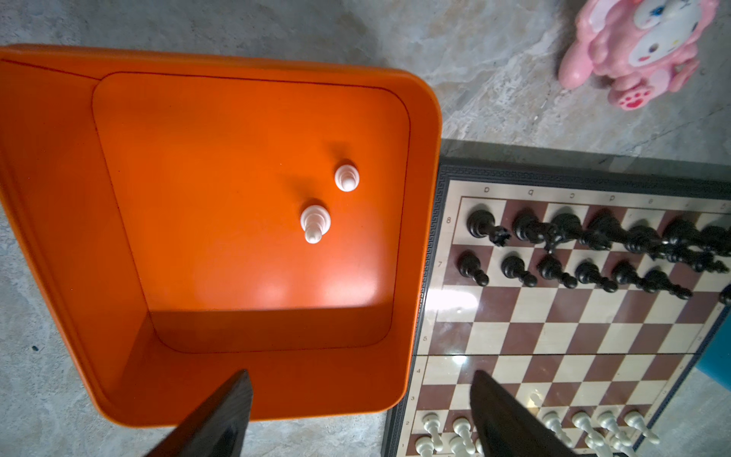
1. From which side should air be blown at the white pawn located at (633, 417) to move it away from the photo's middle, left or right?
Left.
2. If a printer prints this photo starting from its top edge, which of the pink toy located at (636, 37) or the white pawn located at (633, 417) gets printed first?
The pink toy.
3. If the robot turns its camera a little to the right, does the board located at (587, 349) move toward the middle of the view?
Yes.
